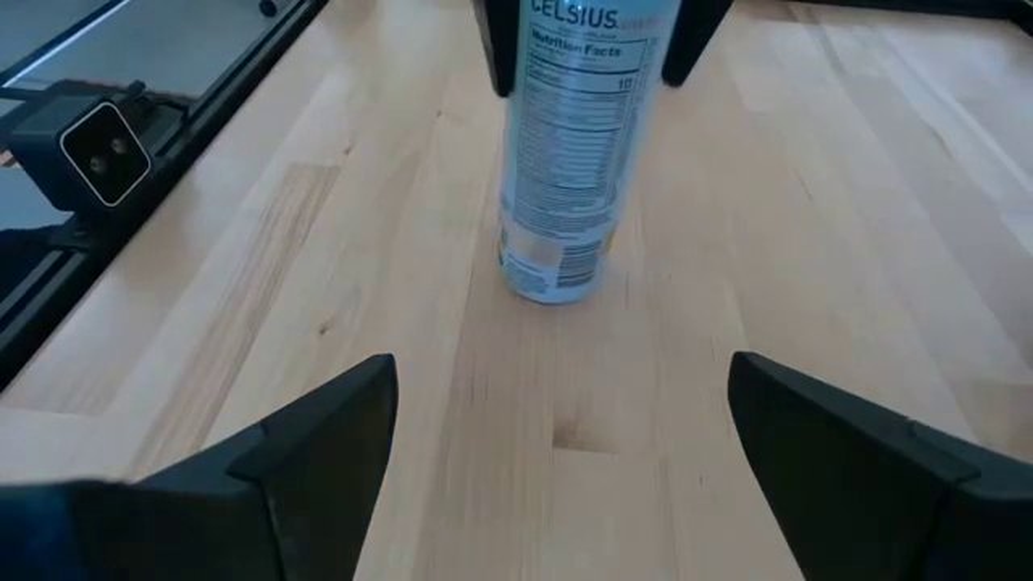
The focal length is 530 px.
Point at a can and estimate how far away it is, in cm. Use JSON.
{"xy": [593, 42], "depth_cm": 16.6}
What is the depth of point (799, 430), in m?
0.083
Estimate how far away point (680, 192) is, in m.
0.337
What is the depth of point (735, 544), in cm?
19.8
